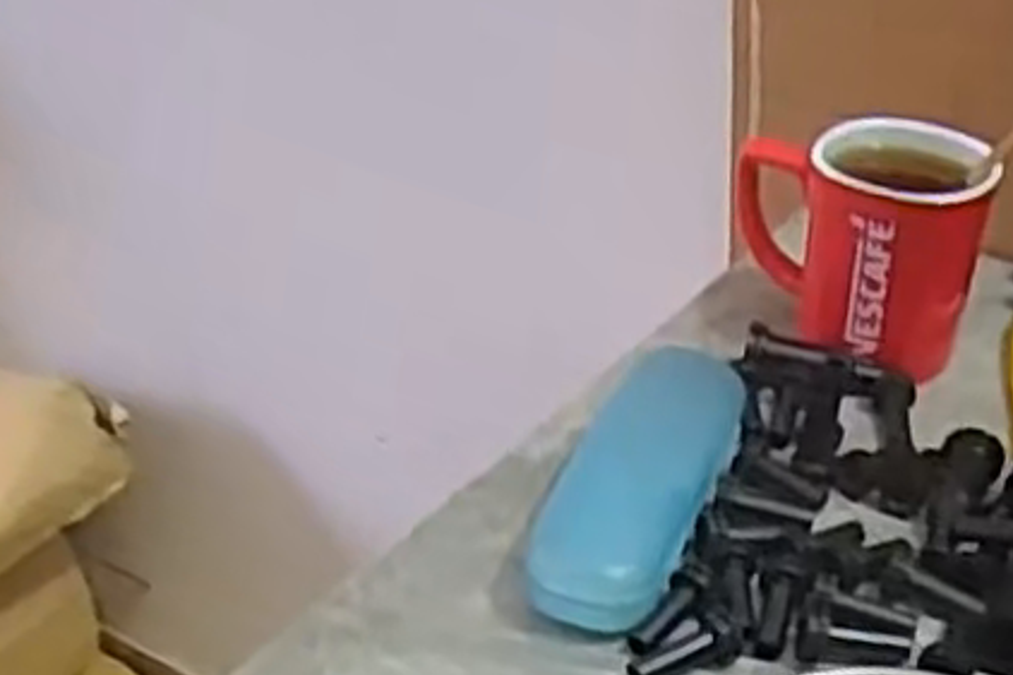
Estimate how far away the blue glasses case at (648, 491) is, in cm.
57.5
